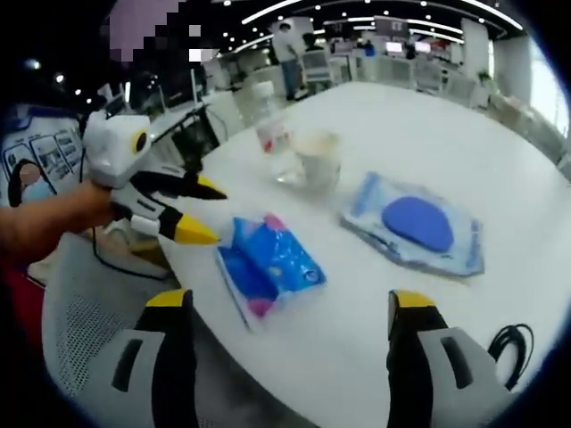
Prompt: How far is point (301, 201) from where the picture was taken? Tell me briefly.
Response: Maybe 0.299 m.

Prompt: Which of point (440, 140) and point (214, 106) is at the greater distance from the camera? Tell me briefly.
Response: Probably point (214, 106).

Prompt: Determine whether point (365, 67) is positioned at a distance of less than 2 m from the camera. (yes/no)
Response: No.

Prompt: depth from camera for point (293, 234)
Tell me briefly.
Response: 0.258 m, roughly.

